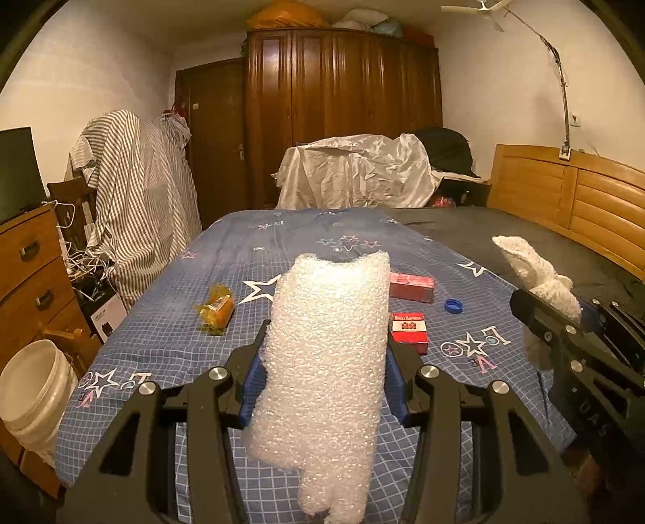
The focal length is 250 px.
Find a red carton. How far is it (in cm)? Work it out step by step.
Location: (412, 286)
Edges: (409, 300), (413, 274)
Size in pixels = sqrt((413 - 409)**2 + (300 - 274)**2) = 26 px
Real size ~ 5.6 cm
Distance = focal length * real size / size in pixels = 250 * 5.6 / 26 = 53.8 cm
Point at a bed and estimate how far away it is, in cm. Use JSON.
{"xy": [169, 333], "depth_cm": 36.2}
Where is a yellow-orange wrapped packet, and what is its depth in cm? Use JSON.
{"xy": [218, 308], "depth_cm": 39.2}
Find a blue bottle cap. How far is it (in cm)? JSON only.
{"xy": [454, 305], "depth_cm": 46.6}
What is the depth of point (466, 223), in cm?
111.9
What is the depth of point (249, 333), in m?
0.388
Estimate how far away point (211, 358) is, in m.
0.322
